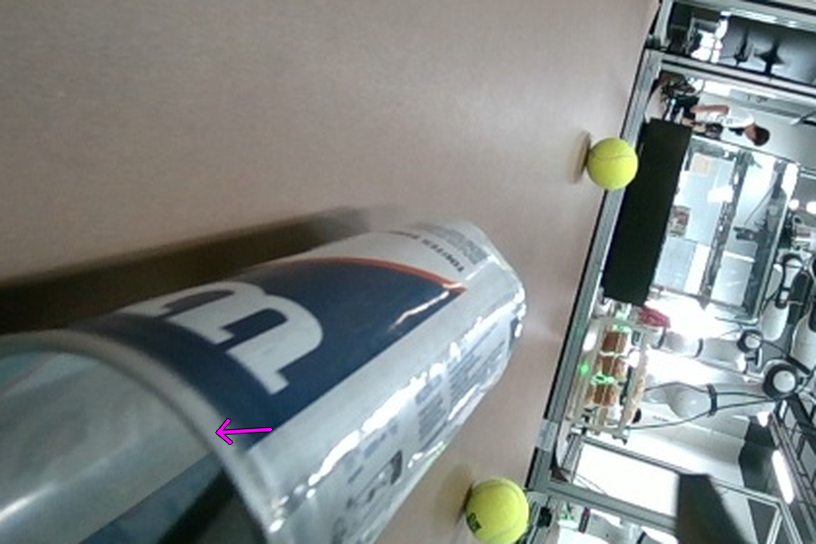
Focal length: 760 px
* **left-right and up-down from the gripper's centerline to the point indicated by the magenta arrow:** 4 cm left / 3 cm up
